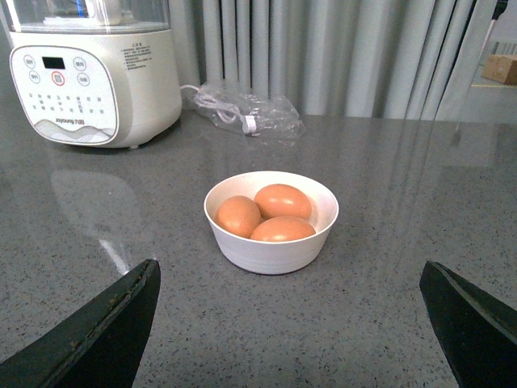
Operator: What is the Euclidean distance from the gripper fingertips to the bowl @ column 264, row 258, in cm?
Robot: Straight-line range from the fingertips to the bowl @ column 264, row 258: 15.3cm.
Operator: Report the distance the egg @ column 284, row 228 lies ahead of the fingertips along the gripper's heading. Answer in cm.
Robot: The egg @ column 284, row 228 lies ahead of the gripper tips, along the gripper axis, by 13.5cm.
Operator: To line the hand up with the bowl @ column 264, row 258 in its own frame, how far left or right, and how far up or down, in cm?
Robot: The in-plane displacement from the gripper axis to the bowl @ column 264, row 258 amounts to 0.4cm left and 9.7cm down.
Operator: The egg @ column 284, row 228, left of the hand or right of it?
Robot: In this image, the egg @ column 284, row 228 sits on the gripper's right.
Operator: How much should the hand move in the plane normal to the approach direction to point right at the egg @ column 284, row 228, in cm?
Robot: The in-plane displacement from the gripper axis to the egg @ column 284, row 228 amounts to 1.2cm right and 8.0cm down.
